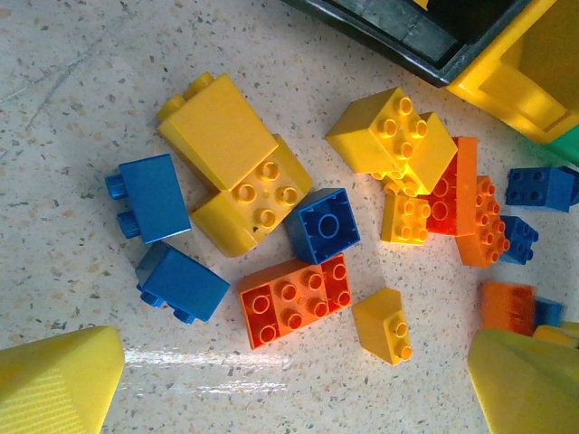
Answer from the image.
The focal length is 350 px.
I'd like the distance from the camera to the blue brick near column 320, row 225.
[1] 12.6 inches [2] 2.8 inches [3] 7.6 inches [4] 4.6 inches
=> [3]
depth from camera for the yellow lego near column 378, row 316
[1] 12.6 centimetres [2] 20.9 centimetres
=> [2]
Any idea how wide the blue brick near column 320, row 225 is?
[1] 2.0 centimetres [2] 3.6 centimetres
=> [2]
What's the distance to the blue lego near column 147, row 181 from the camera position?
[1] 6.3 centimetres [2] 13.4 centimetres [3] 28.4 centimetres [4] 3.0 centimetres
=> [2]
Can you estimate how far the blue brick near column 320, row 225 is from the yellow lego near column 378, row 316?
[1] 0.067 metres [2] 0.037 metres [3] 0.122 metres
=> [1]
